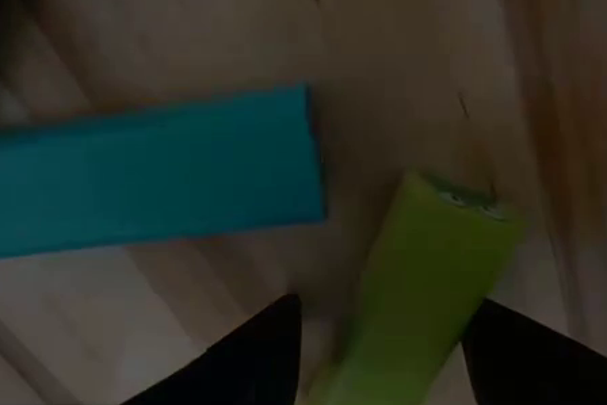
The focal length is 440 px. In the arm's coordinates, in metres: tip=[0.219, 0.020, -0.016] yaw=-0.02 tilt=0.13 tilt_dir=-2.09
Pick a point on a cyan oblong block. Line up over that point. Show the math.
Cyan oblong block: at (126, 172)
Where the gripper would land: (384, 313)
Offset right in the image ≈ -0.042 m
Offset up in the image ≈ 0.044 m
Image right, in the arm's axes = (cos(yaw), sin(yaw)) = (cos(-0.02), sin(-0.02)) = (1.000, -0.020)
Image up, in the arm's axes = (-sin(yaw), cos(yaw)) = (0.020, 1.000)
Move = offset right · image right + offset up · image up = -0.042 · (1.000, -0.020) + 0.044 · (0.020, 1.000) = (-0.041, 0.045) m
Target = tip + move = (0.219, 0.020) + (-0.041, 0.045) = (0.178, 0.065) m
Length of the move = √((-0.041)² + 0.045²) = 0.061 m
Already lined up (within 0.02 m)? 0.061 ≥ 0.02, so no
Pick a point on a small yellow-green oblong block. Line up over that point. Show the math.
Small yellow-green oblong block: at (409, 308)
Where the gripper would land: (384, 313)
Offset right in the image ≈ 0.005 m
Offset up in the image ≈ 0.014 m
Image right, in the arm's axes = (cos(yaw), sin(yaw)) = (cos(-0.02), sin(-0.02)) = (1.000, -0.020)
Image up, in the arm's axes = (-sin(yaw), cos(yaw)) = (0.020, 1.000)
Move = offset right · image right + offset up · image up = 0.005 · (1.000, -0.020) + 0.014 · (0.020, 1.000) = (0.005, 0.014) m
Target = tip + move = (0.219, 0.020) + (0.005, 0.014) = (0.224, 0.034) m
Length of the move = √(0.005² + 0.014²) = 0.015 m
Already lined up (within 0.02 m)? 0.015 < 0.02, so yes
